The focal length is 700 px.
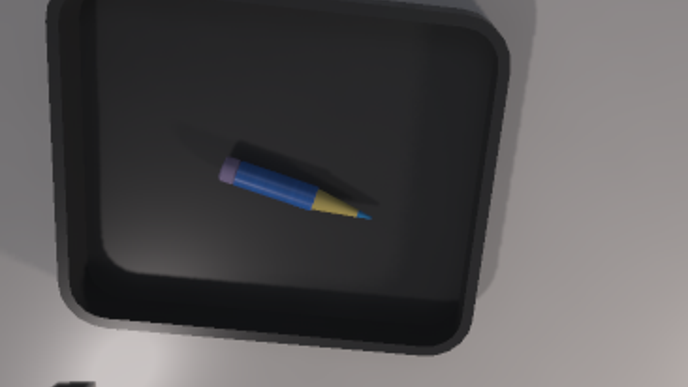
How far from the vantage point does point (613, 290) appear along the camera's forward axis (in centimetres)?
41.0

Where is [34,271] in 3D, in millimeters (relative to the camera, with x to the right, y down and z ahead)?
(-179, 45, 437)

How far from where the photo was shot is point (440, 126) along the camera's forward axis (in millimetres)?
379

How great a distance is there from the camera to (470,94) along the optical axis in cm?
37.1

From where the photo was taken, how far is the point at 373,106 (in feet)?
1.243

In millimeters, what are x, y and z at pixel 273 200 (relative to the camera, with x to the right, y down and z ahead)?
(-39, 3, 404)

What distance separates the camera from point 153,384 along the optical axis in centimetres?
46.0

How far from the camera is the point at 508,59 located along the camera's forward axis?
340 millimetres

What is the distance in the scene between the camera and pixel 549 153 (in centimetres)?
38.2

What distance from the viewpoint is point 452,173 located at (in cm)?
38.9

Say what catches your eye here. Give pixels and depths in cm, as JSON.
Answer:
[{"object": "tray", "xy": [286, 115], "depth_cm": 38.5}, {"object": "marker", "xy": [282, 188], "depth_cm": 38.6}]
